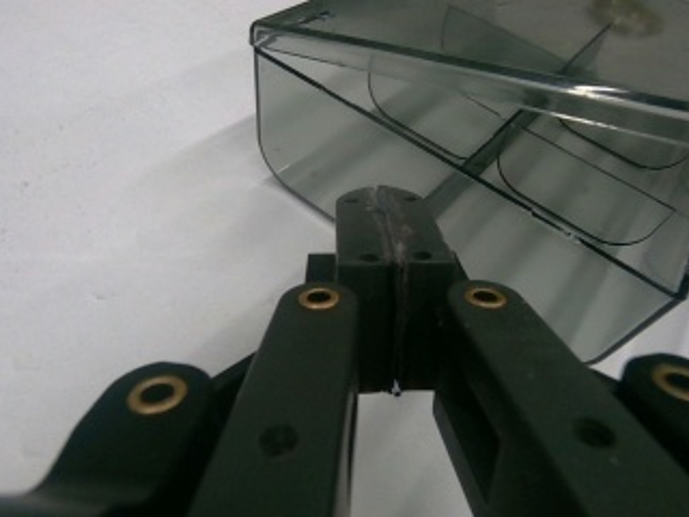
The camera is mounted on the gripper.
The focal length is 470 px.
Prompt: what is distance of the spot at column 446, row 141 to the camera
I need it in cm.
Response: Measured from the camera, the spot at column 446, row 141 is 19.0 centimetres away.

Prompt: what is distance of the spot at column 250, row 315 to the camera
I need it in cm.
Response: Measured from the camera, the spot at column 250, row 315 is 13.0 centimetres away.

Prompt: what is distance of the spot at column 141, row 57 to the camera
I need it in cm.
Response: Measured from the camera, the spot at column 141, row 57 is 19.8 centimetres away.

